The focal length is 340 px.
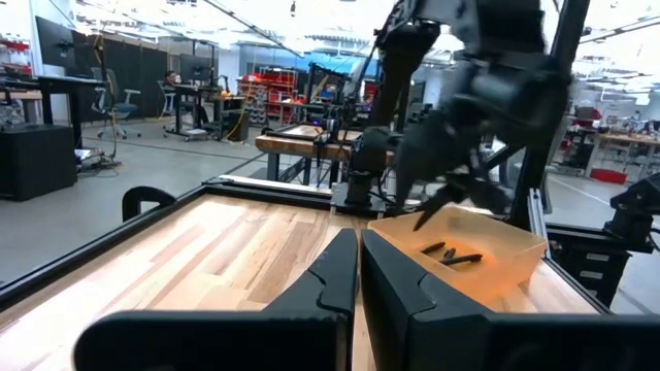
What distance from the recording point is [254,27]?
4673 millimetres

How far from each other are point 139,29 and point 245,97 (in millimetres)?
1845

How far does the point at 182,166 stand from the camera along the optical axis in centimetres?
388.0

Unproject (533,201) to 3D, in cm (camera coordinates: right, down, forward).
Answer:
(44.0, 2.8, 72.6)

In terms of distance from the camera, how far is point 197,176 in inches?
141.41

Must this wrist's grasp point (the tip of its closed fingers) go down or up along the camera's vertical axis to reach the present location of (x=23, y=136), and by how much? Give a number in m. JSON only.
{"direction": "up", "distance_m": 0.427}

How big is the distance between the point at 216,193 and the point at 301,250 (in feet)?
1.073

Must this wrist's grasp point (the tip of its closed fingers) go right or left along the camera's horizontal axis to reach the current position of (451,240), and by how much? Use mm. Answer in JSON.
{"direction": "right", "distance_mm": 219}

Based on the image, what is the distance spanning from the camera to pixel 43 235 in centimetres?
212.2

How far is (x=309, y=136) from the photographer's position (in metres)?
1.807

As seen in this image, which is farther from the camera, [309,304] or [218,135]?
[218,135]

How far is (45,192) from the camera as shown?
9.165 feet

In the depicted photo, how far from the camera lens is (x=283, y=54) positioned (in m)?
4.784

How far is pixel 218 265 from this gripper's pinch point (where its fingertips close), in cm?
41.5

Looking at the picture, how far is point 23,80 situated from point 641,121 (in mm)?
7201

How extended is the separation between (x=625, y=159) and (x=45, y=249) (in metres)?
6.319

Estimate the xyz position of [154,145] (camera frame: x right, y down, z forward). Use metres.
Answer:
(-2.564, -0.617, 4.768)

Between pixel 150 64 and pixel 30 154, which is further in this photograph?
pixel 150 64

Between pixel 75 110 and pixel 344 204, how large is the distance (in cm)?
411.8

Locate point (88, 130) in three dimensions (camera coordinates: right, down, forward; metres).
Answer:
(-3.529, -0.843, 4.768)

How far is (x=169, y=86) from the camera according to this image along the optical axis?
16.039ft

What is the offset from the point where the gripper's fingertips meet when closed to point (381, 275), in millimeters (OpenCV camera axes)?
(1, 0, -35)

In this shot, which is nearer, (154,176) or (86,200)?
(86,200)

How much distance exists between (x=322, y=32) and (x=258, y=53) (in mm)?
1001

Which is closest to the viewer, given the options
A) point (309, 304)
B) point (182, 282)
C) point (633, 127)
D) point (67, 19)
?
point (309, 304)

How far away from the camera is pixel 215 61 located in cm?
492.3

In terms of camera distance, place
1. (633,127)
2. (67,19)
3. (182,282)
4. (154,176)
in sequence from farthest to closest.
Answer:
(633,127), (67,19), (154,176), (182,282)
